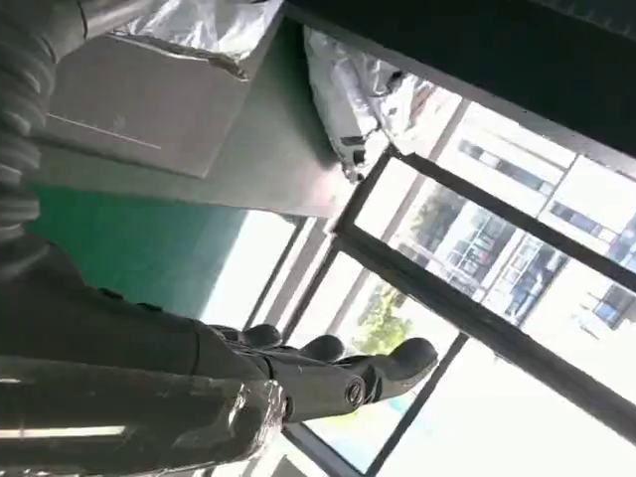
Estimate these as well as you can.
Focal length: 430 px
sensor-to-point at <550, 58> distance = 23.1 centimetres
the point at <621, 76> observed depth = 21.7 centimetres
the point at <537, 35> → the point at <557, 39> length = 1.1 centimetres
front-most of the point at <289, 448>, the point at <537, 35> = The point at <537, 35>
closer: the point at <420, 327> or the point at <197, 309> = The point at <197, 309>
